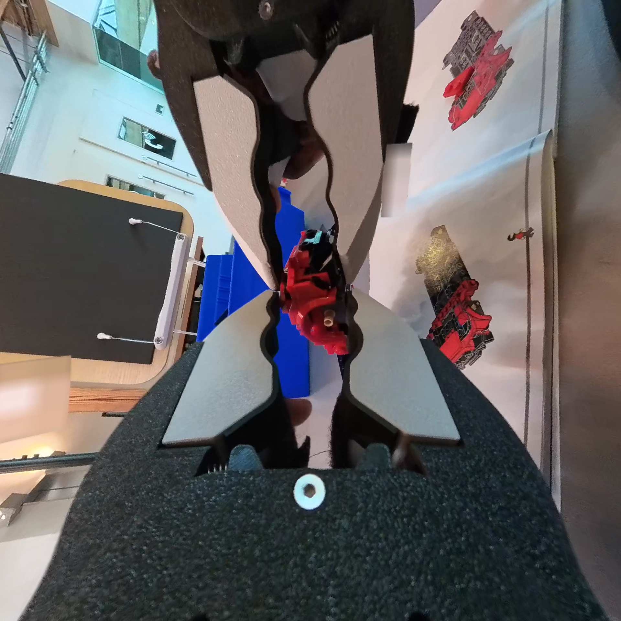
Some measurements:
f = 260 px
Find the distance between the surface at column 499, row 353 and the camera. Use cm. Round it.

The depth is 14cm.

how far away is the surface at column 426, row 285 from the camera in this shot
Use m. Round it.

I'd say 0.19m.

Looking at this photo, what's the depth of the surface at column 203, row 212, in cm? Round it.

Maybe 467cm.

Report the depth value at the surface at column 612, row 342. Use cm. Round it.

The camera is 11cm from the surface at column 612, row 342.

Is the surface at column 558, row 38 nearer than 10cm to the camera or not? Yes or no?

no

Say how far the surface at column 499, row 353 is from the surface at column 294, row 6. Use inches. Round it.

Roughly 7in in a straight line.

